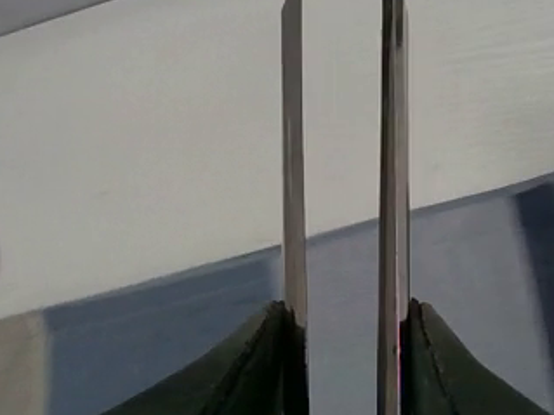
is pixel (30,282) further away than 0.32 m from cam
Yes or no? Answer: Yes
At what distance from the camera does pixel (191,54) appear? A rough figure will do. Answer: 0.51 m
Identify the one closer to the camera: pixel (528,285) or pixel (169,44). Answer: Pixel (528,285)
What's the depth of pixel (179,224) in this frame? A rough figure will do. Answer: 0.48 m
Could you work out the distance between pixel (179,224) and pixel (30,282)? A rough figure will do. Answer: 0.15 m
